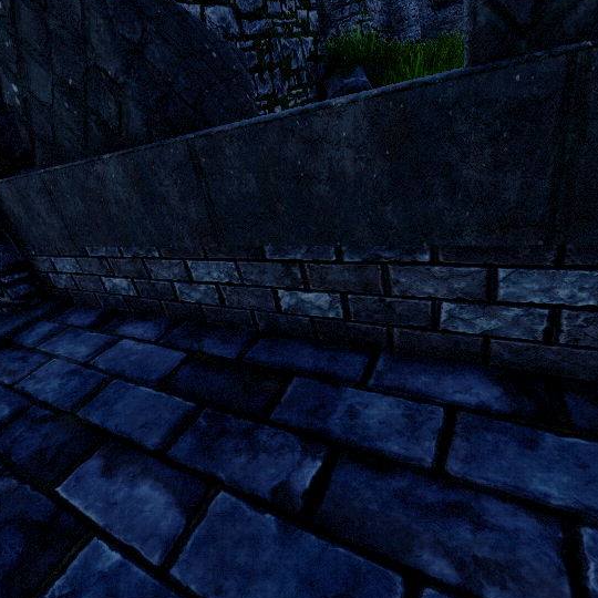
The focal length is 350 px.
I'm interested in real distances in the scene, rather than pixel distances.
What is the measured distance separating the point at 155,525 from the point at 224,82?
2.67 metres

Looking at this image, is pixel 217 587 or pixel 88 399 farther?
pixel 88 399

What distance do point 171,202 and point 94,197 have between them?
0.63 m

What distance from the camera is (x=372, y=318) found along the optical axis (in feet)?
5.25

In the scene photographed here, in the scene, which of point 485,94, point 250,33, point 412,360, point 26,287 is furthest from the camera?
point 250,33

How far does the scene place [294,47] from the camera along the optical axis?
269 inches

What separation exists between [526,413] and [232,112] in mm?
2561

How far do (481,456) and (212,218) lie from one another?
56.6 inches

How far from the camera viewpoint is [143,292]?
234cm

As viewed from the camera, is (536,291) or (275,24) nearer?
(536,291)

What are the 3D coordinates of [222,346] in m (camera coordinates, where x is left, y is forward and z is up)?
(0.43, 1.94, -0.26)

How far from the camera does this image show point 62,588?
1.01 metres

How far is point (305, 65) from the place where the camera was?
23.8ft

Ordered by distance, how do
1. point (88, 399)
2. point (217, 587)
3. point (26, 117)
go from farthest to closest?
point (26, 117), point (88, 399), point (217, 587)

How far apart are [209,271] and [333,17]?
1619 cm

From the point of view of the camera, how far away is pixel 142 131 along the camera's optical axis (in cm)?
198

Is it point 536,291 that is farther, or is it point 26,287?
point 26,287

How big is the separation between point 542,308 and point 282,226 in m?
1.00

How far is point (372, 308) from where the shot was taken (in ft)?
5.16

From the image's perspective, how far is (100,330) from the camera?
2346 mm

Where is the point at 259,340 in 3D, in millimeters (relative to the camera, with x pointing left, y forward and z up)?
(215, 1891, -218)

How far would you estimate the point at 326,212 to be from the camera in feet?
4.65

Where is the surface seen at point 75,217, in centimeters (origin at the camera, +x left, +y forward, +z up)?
(148, 223, 54)
